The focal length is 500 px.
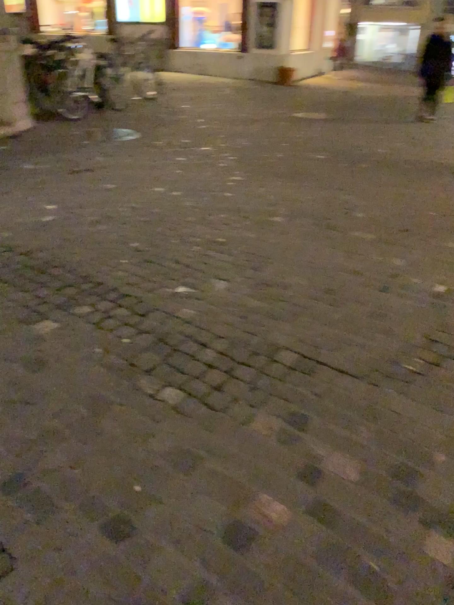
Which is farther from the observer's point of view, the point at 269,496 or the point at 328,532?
the point at 269,496

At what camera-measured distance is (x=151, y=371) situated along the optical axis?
79.4 inches

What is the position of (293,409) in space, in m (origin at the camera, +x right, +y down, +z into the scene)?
(0.25, 0.42, 1.86)

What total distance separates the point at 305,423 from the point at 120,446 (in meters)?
0.65

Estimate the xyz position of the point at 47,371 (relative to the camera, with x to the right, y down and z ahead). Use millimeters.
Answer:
(-708, 297, 1986)

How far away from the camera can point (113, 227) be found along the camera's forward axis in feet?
11.3

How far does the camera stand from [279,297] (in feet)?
8.57

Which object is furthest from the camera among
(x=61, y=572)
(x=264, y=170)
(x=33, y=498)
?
(x=264, y=170)

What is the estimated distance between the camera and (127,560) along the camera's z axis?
1.30 m

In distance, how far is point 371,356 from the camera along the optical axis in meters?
2.19

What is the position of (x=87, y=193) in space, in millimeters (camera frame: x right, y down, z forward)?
(-1135, -837, 4109)

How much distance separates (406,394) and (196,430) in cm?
85

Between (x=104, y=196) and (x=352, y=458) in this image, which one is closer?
(x=352, y=458)

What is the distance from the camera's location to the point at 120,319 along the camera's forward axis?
2352 mm

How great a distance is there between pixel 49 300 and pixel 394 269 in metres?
1.97

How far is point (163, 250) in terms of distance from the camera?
10.1ft

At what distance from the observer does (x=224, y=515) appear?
144cm

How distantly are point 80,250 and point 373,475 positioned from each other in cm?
217

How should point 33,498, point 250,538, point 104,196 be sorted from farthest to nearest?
point 104,196 > point 33,498 > point 250,538

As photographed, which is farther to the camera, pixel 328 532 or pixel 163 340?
pixel 163 340

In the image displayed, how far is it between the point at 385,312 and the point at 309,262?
639 mm

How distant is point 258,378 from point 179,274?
3.22 feet

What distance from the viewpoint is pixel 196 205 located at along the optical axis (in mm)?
3877
